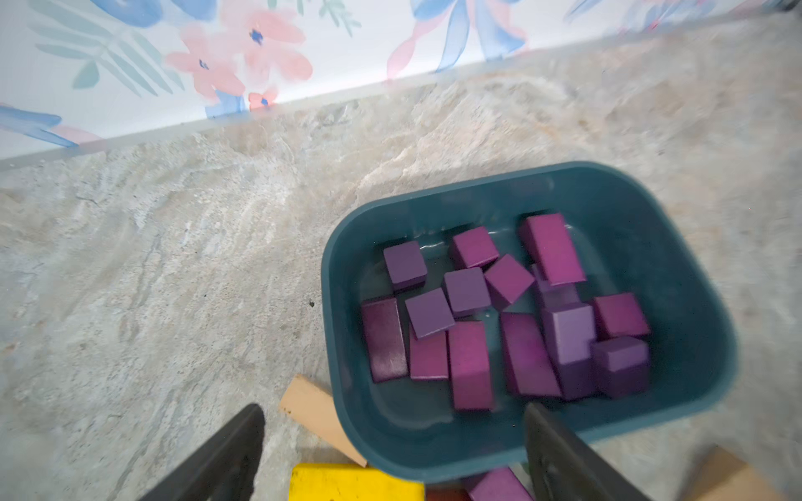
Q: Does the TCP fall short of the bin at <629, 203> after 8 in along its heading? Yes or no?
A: no
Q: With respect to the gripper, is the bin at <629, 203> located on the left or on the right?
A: right
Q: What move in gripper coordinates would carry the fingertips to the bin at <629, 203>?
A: right by 6.9 in, up by 1.0 in and forward by 5.5 in
